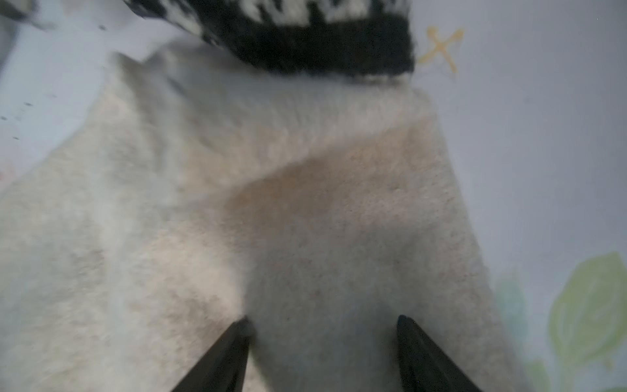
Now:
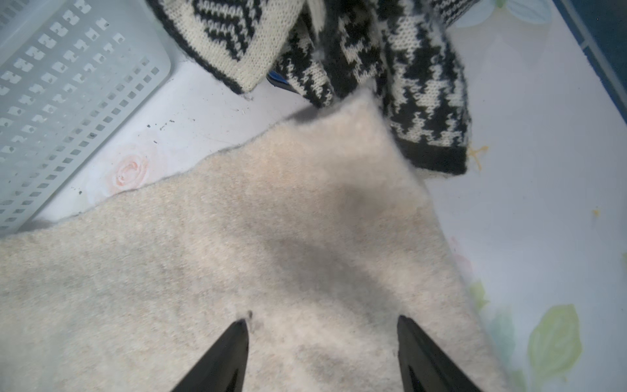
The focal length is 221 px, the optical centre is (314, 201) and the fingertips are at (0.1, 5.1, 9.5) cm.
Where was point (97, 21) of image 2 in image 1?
out of view
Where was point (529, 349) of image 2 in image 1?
[551, 329]
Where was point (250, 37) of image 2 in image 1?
out of view
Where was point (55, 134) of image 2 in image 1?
out of view
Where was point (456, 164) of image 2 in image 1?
[389, 52]
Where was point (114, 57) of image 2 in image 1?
out of view
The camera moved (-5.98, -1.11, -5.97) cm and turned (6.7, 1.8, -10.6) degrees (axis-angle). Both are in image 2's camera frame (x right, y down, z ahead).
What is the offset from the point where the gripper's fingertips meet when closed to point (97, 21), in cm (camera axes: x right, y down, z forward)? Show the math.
Match in image 1: out of view, so can't triangulate
Depth ≈ 15.5 cm
Right of the camera ≈ -15.3 cm
Down from the camera ≈ -11.8 cm
Offset = (right, down, depth) − fingertips = (-15.3, -11.8, 15.5) − (0.1, 5.1, 9.5) = (-15.4, -16.9, 6.0) cm
Would closing now pinch that exact spot? no
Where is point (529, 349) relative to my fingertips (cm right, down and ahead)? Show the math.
Match in image 1: (551, 329)
Lens distortion: small
Corrected for the turn = (551, 329) rotated by (-6.7, -1.8, 10.6) degrees = (526, 406)
Disparity in y = 406 − 349 = 57 px
Pixels from centre = 406 − 201 = 205 px
Depth = (focal length × move down − pixels from centre × move ahead) ÷ disparity = (221 × (-1.11) − 205 × (-5.97)) ÷ 57 = (-245.31 − (-1223.85)) ÷ 57 = 978.54 ÷ 57 = 17.2 cm
Right of the camera ≈ 16.9 cm
Down from the camera ≈ 10.9 cm
Offset = (right, down, depth) − fingertips = (16.9, 10.9, 17.2) − (0.1, 5.1, 9.5) = (16.8, 5.8, 7.7) cm
Would closing now pinch that exact spot? no
